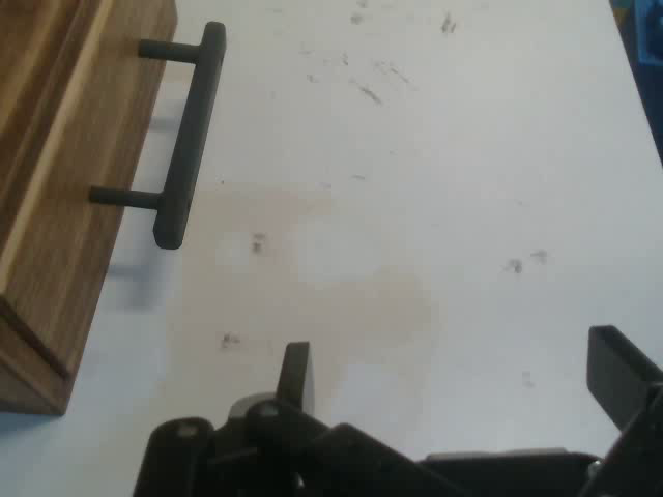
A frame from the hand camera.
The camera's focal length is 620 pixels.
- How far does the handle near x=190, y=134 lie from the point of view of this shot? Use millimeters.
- approx. 393 mm
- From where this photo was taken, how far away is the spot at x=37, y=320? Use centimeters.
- approx. 31.8 cm
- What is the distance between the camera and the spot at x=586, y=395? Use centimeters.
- approx. 39.1 cm
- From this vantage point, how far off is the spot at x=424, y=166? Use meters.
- approx. 0.476 m
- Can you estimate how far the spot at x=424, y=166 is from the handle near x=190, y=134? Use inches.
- approx. 7.1 in
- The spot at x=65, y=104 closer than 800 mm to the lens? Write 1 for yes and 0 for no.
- 1
